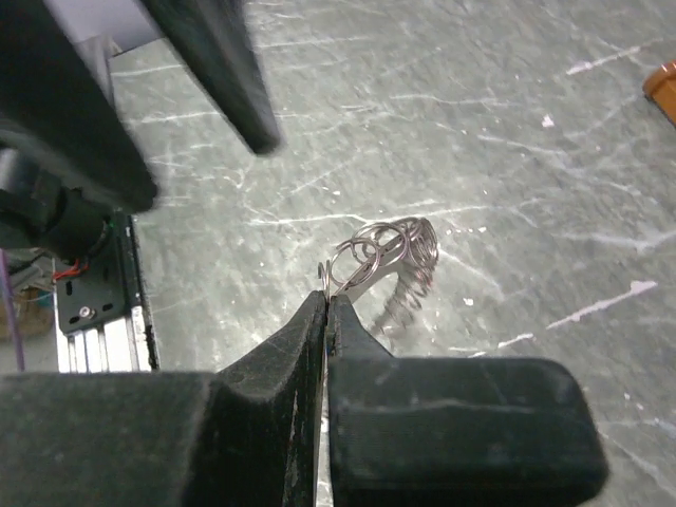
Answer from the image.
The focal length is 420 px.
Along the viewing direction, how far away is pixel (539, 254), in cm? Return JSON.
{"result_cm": 36.8}
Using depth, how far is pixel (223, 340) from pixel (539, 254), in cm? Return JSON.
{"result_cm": 29.6}
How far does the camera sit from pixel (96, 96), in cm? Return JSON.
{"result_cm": 9.3}
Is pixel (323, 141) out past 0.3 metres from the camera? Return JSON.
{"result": true}
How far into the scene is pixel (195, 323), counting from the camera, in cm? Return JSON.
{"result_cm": 39.2}
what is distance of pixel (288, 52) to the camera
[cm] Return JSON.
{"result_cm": 49.5}
